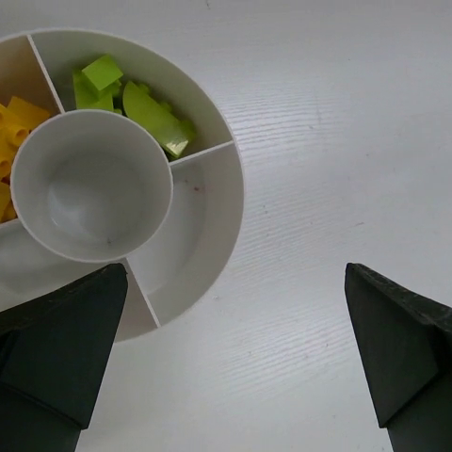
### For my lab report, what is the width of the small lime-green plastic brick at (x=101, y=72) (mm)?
Looks like 17 millimeters.

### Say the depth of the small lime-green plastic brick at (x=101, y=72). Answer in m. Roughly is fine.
Roughly 0.19 meters from the viewpoint.

